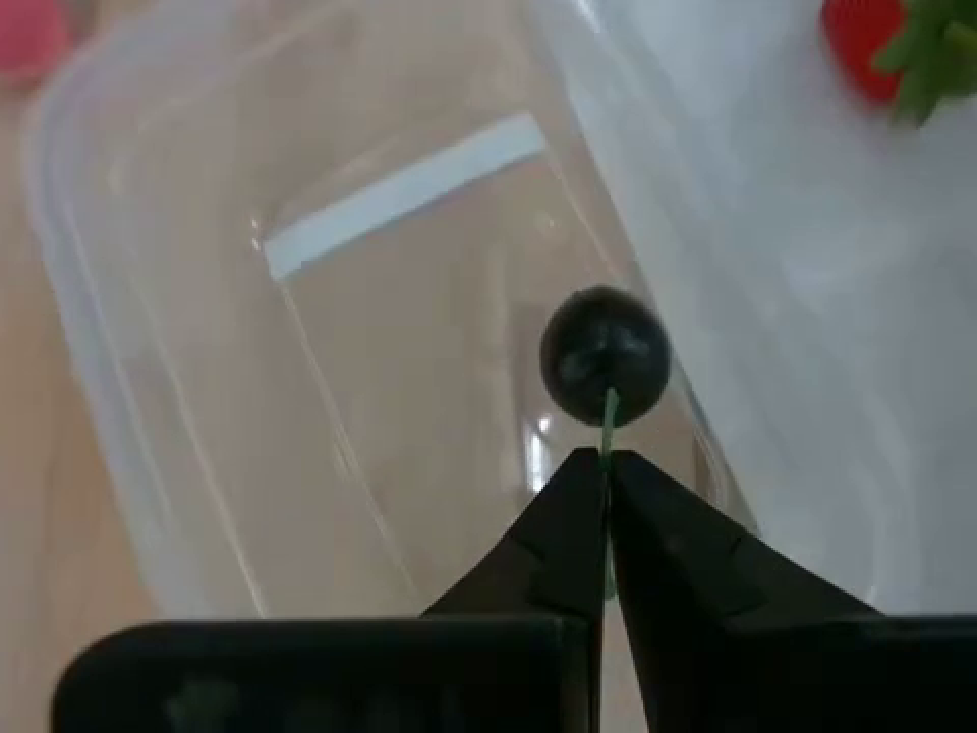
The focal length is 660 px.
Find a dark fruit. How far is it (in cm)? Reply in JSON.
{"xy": [605, 349], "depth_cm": 11.4}
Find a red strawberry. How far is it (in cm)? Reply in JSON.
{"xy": [857, 31], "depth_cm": 15.0}
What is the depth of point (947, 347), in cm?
14.9
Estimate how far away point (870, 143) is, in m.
0.159
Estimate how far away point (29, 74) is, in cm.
19.9
